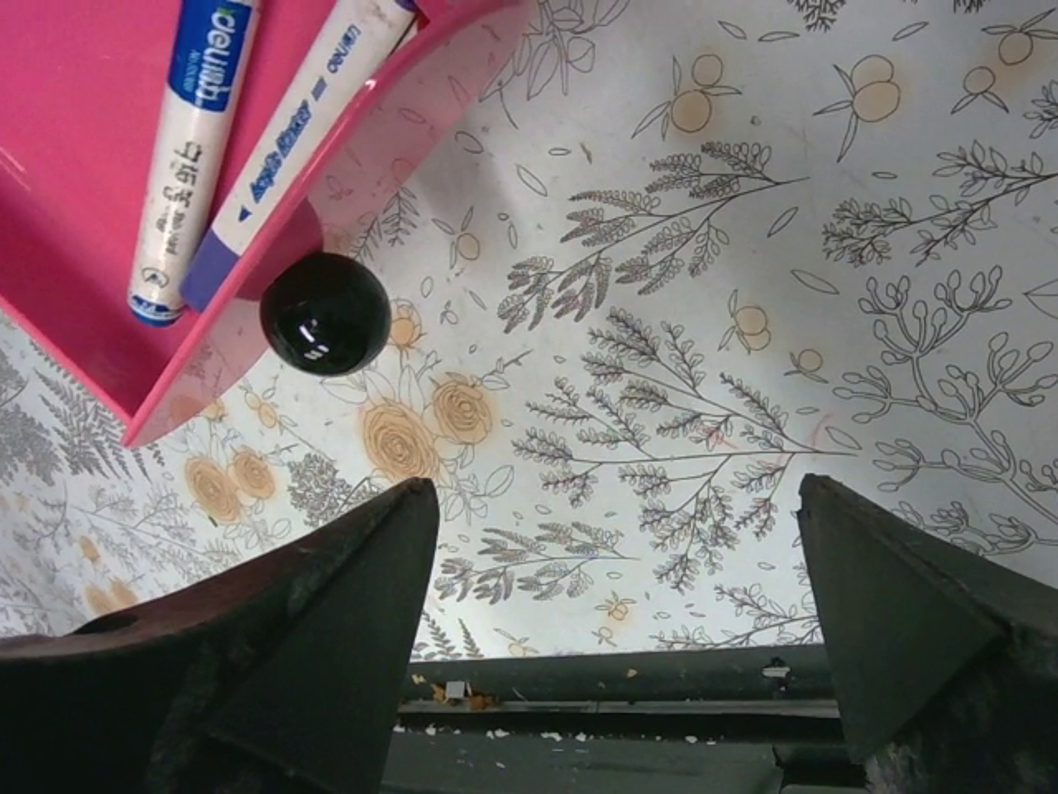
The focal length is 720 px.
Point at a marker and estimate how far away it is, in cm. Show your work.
Location: (187, 186)
Edges: (154, 151), (218, 166)
Span in pixels = sqrt((218 - 154)**2 + (166 - 151)**2) = 66 px
Actual span ~ 1.5 cm
Distance from the camera = focal length * actual span / span in pixels = 720 * 1.5 / 66 = 16.4 cm
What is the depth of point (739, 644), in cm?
25.8
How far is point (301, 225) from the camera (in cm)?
16.2
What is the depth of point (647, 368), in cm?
22.9
